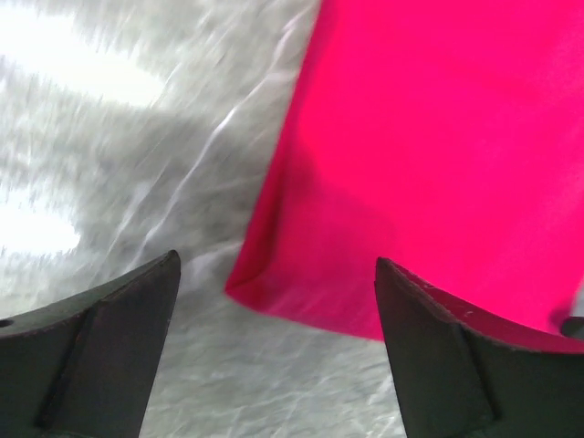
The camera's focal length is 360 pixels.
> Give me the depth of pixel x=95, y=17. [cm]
Its depth is about 13.1 cm.
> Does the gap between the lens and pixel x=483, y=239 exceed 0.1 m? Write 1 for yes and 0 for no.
1
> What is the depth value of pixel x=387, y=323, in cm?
It's roughly 13.0 cm from the lens.
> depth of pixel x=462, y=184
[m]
The depth is 0.210 m.
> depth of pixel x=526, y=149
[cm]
Somewhere near 21.3 cm.
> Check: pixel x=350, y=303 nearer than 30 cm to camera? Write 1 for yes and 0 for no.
1
